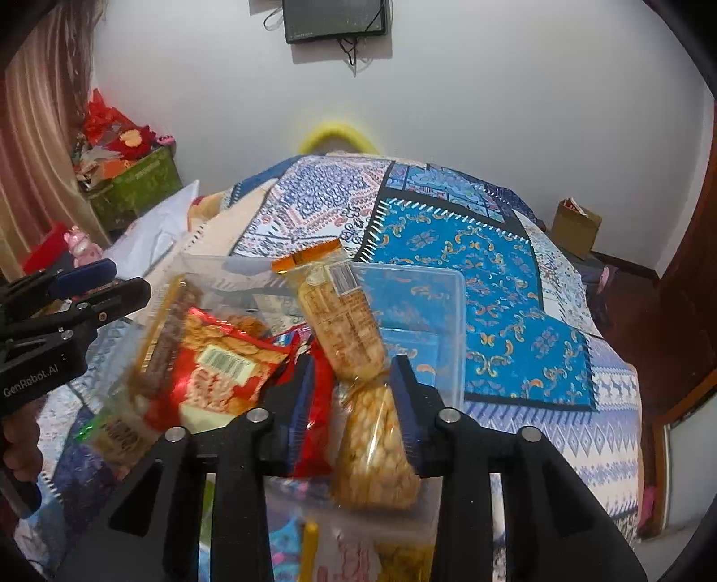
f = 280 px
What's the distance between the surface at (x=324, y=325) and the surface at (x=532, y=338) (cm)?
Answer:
19.4 cm.
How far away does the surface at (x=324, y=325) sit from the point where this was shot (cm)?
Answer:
16.6 cm.
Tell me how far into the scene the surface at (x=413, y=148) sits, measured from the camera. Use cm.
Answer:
105.4 cm.
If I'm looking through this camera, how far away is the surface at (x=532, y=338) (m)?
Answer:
0.217 m.
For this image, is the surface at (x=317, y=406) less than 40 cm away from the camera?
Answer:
Yes.
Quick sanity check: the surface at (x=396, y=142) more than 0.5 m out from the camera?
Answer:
Yes.
